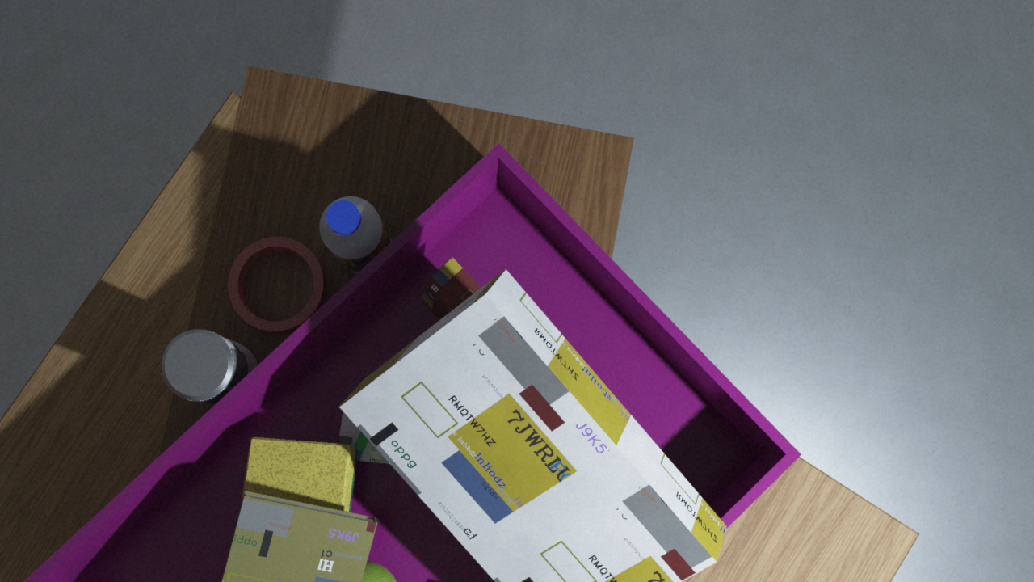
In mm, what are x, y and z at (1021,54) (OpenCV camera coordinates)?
(810, -379, 1991)

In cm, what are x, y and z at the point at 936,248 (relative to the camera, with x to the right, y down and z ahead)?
(65.9, -6.7, 194.8)

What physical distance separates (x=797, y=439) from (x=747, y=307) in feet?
0.710

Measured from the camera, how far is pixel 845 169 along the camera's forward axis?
196.5 centimetres

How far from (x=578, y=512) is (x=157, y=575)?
44.8cm

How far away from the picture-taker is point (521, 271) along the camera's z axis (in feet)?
4.154

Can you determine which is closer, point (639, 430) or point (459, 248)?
point (639, 430)

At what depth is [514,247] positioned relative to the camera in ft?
4.165

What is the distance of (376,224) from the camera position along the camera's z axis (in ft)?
3.795

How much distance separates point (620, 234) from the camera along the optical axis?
1.950 meters

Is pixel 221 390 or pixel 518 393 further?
pixel 221 390

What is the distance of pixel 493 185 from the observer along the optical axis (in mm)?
1252

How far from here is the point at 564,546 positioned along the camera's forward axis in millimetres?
1083

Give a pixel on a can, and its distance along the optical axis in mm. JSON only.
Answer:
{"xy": [205, 365], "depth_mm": 1133}

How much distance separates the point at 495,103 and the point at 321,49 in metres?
0.294

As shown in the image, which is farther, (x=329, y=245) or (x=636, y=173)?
(x=636, y=173)

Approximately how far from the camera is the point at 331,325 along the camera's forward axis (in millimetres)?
1192

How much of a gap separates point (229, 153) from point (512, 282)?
0.400 metres
